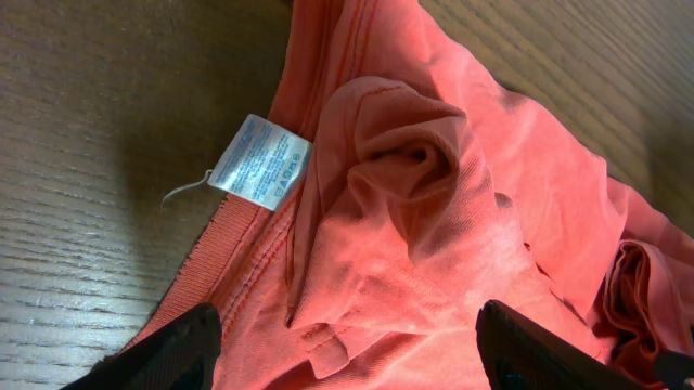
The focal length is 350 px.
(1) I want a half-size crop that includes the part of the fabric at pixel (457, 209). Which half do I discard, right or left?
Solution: left
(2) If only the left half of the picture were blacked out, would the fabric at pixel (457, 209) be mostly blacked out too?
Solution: no
